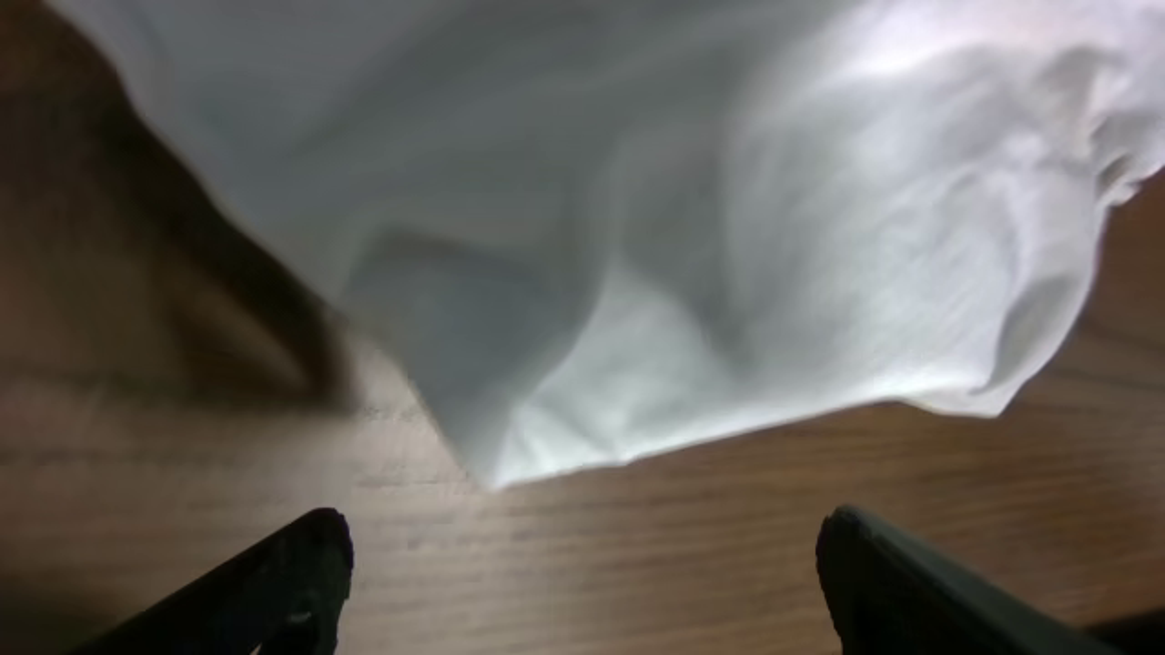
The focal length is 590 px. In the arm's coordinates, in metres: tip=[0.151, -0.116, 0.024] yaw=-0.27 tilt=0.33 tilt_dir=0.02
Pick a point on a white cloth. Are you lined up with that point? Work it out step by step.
White cloth: at (688, 221)
Spot straight below the gripper: (546, 463)
Gap right in the image ~ 0.030 m
Gap up in the image ~ 0.044 m
Image right, in the arm's axes = (cos(yaw), sin(yaw)) = (cos(-0.27), sin(-0.27)) = (0.964, -0.267)
Image up, in the arm's axes = (-sin(yaw), cos(yaw)) = (0.267, 0.964)
Move = gap right * image right + gap up * image up = 0.030 * (0.964, -0.267) + 0.044 * (0.267, 0.964) = (0.041, 0.034) m
Goal = tip + move = (0.151, -0.116) + (0.041, 0.034) = (0.192, -0.082) m
Distance to move = sqrt(0.041**2 + 0.034**2) = 0.053 m
Lined up (within 0.02 m)? 0.053 >= 0.02, so no
